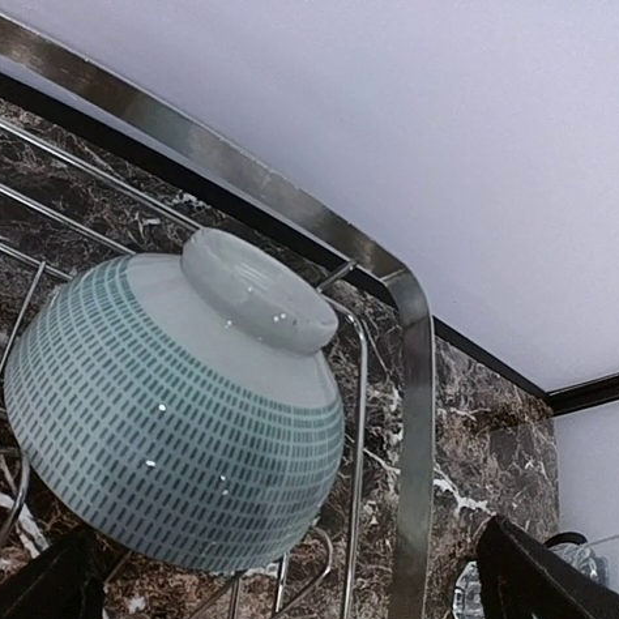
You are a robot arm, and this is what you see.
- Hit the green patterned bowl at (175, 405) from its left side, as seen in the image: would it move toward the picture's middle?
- yes
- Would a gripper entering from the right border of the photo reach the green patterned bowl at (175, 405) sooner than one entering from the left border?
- no
